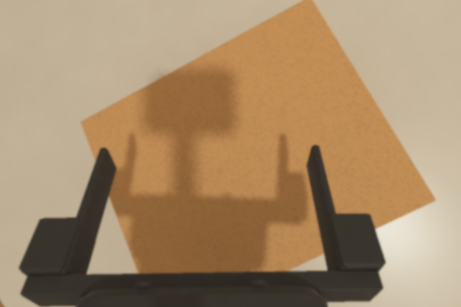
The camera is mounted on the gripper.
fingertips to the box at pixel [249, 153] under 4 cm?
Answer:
Nope
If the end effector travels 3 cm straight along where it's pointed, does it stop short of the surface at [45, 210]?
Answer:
Yep
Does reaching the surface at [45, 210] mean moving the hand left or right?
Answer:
left
